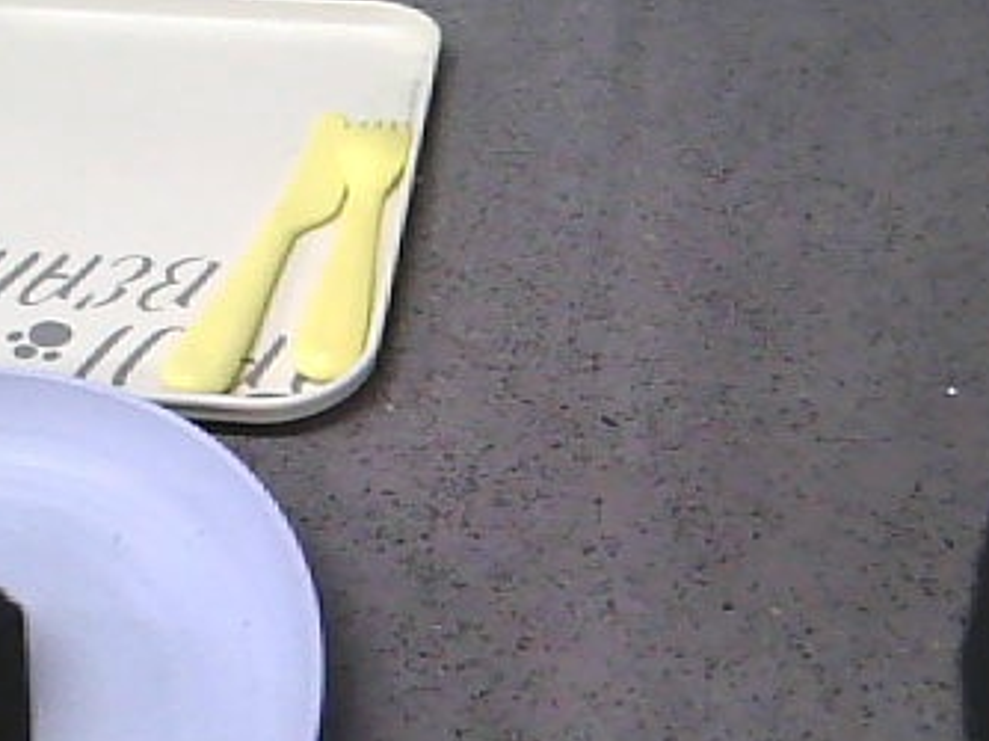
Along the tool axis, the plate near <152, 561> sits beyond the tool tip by 22.9 centimetres.
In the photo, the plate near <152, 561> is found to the left of the gripper.
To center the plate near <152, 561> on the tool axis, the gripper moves 8.4 centimetres left and 14.0 centimetres down.
